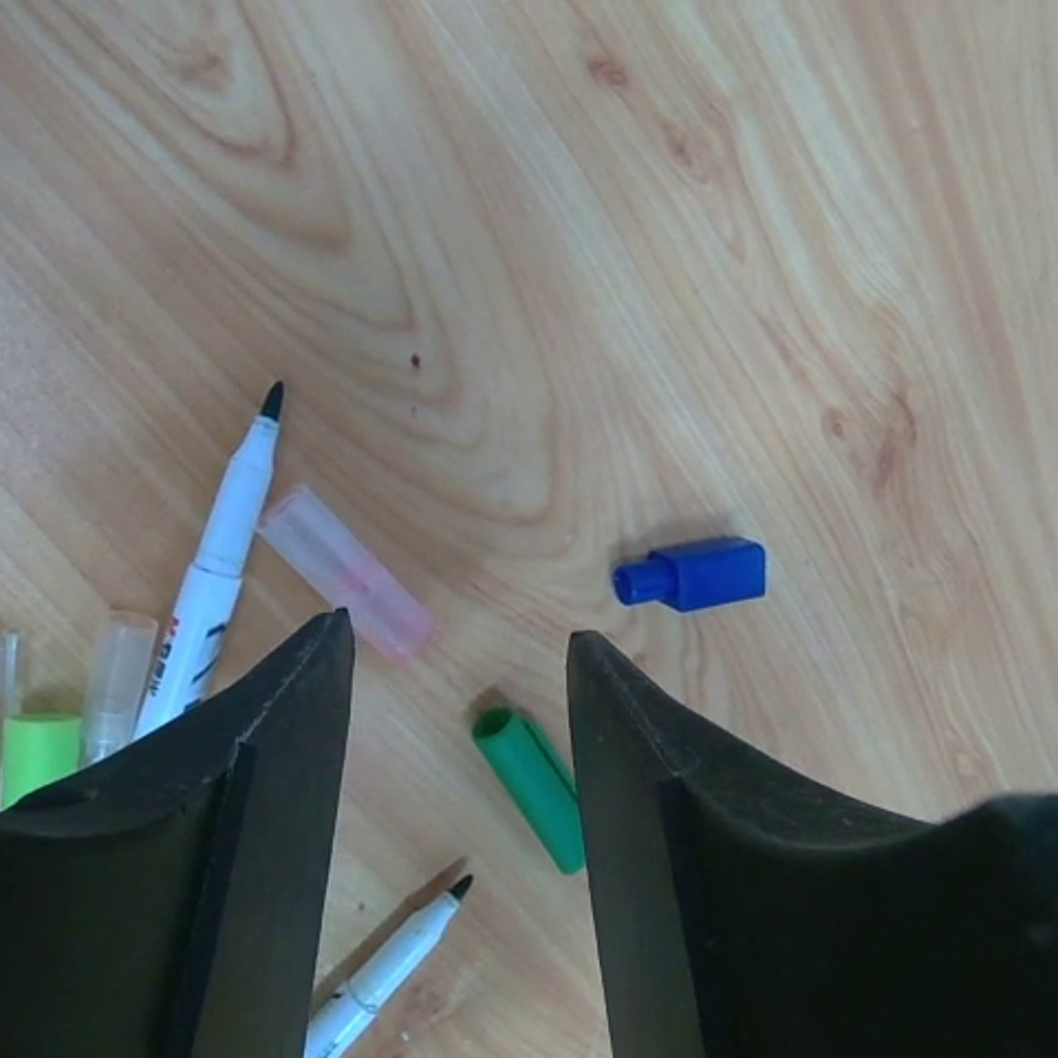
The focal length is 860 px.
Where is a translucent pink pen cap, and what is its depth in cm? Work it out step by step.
Location: (303, 530)
Edge pixels: (325, 599), (370, 554)
Apparent size = sqrt((370 - 325)**2 + (599 - 554)**2) = 64 px
Real size ~ 1.2 cm
Depth = focal length * real size / apparent size = 860 * 1.2 / 64 = 16.1 cm
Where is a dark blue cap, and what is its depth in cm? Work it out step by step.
Location: (704, 574)
Edge pixels: (615, 592), (767, 562)
Apparent size = sqrt((767 - 615)**2 + (592 - 562)**2) = 155 px
Real size ~ 3.5 cm
Depth = focal length * real size / apparent size = 860 * 3.5 / 155 = 19.4 cm
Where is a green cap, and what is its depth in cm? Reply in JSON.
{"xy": [38, 739], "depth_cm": 14.6}
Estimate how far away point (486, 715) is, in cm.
18.8
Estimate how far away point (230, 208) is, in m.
0.152
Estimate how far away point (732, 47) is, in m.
0.178
